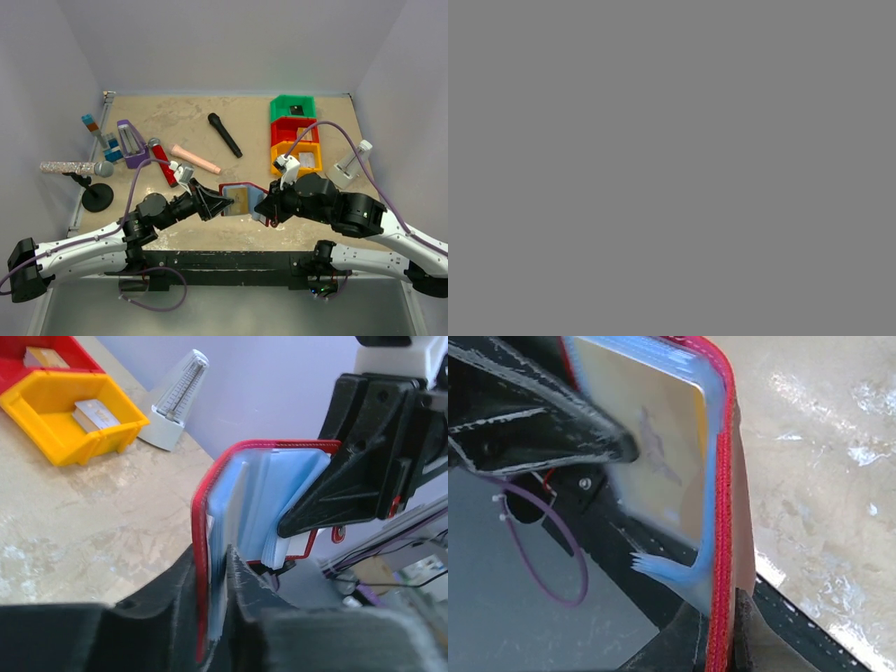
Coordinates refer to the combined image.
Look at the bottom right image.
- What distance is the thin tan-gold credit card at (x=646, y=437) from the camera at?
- Its depth is about 15.9 centimetres.
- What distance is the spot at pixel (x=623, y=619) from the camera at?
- Its depth is about 47.7 centimetres.
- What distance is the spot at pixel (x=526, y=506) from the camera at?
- Its depth is about 57.8 centimetres.
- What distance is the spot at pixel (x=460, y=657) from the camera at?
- Its depth is about 61.9 centimetres.
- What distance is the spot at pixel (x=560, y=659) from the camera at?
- Its depth is about 52.0 centimetres.
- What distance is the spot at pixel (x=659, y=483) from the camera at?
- Its depth is about 17.5 centimetres.
